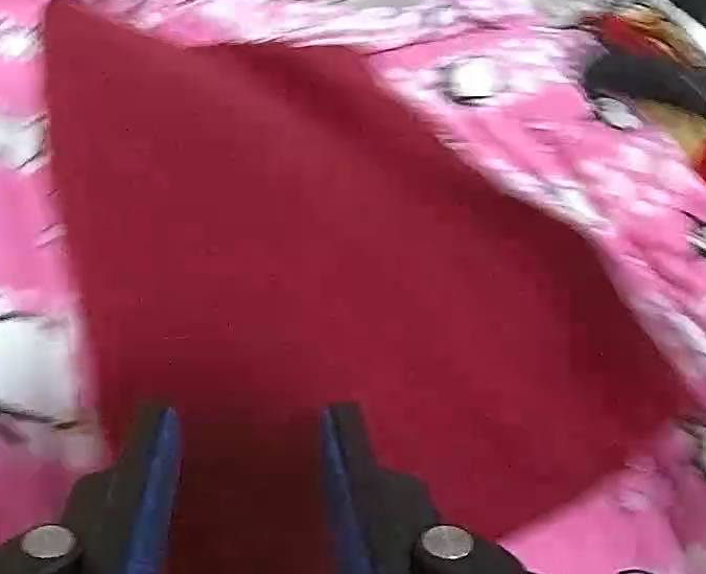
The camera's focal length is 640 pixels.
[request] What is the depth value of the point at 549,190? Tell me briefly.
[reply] 43.5 cm from the camera.
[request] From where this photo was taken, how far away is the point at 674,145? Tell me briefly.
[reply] 43.6 cm.
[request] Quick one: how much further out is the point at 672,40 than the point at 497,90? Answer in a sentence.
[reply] It's 12.6 cm deeper.
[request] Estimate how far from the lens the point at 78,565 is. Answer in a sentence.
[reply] The camera is 6.9 cm from the point at 78,565.
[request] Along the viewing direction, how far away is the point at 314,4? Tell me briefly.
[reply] 50.4 cm from the camera.
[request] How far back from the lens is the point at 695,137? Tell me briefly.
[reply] 44.8 cm from the camera.
